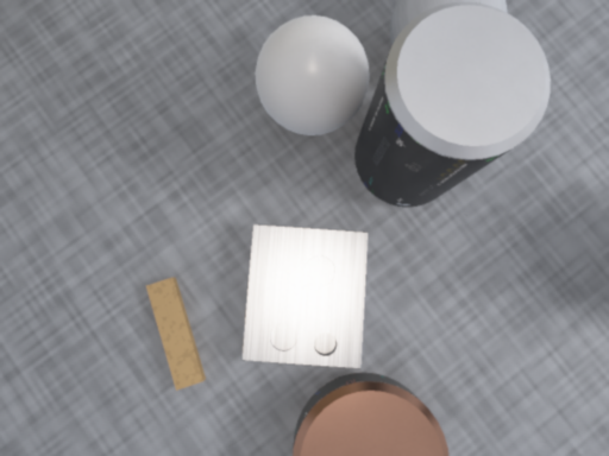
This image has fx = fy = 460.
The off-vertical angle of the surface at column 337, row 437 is 90 deg.
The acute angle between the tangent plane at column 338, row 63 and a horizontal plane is 26 deg.
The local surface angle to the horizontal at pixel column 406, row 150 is 90 deg.
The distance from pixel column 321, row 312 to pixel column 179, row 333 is 88 mm.
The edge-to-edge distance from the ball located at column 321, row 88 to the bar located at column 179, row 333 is 114 mm.
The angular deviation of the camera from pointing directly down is 7 deg.
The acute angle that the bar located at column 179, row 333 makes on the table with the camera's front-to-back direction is 18 deg.
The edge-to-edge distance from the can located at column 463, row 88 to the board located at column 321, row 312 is 24 mm.
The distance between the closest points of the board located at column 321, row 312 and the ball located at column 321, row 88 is 56 mm.
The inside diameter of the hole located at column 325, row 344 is 14 mm.
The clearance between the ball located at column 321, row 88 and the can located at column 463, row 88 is 6 mm.
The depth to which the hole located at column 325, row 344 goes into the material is 13 mm.
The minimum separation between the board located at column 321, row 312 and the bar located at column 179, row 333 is 27 mm.
